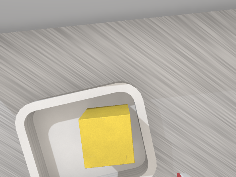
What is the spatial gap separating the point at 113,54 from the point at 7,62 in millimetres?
104

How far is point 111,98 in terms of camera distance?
17.9cm

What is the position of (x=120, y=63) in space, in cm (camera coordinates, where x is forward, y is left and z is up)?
(17.8, -0.3, 2.5)

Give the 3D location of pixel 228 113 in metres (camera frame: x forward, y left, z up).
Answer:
(0.183, -0.115, -0.026)

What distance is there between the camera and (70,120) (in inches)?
7.14

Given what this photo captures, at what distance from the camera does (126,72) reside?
179mm

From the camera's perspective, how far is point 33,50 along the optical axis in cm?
17.6

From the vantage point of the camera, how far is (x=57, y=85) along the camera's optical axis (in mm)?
180

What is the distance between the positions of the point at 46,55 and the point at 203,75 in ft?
0.52

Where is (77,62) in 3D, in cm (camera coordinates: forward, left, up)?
(17.8, 4.0, 2.6)

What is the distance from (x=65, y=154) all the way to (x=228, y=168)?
0.575 feet

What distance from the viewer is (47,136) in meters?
0.18

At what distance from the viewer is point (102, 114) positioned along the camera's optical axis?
14.8 cm

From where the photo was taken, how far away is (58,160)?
7.34 inches

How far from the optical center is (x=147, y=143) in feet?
0.55
